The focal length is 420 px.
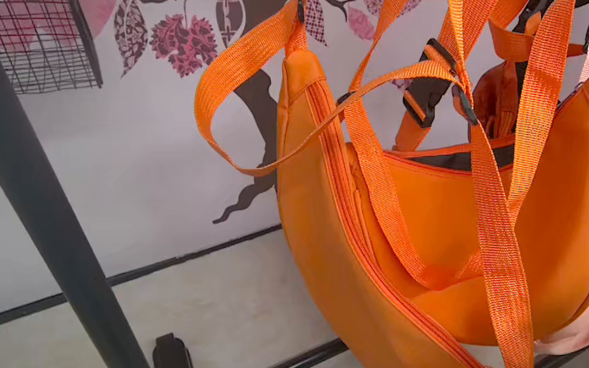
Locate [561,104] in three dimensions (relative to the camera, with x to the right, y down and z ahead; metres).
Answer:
(0.196, -0.057, 0.277)

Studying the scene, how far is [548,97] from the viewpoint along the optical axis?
26.2 cm

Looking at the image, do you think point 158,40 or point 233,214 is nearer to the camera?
point 158,40

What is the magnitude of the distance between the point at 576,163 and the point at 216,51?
0.535m

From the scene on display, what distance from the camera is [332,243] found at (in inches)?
13.59

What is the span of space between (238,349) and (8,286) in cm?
34.6

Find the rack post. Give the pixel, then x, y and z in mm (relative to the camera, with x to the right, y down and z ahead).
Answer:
(52, 189), at (-117, 4, 246)

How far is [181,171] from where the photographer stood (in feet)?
2.383

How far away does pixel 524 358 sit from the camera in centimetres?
25.1

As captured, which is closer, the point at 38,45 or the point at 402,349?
the point at 402,349

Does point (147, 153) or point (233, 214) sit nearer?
point (147, 153)

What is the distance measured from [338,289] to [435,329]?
91 mm

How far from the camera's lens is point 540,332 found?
29.9 cm

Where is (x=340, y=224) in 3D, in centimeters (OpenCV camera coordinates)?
(3.9, 3.0, 33.3)

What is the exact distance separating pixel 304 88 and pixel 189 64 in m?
0.361

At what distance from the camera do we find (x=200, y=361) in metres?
0.578

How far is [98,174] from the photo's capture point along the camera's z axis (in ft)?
2.237

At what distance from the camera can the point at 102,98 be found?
0.644 meters
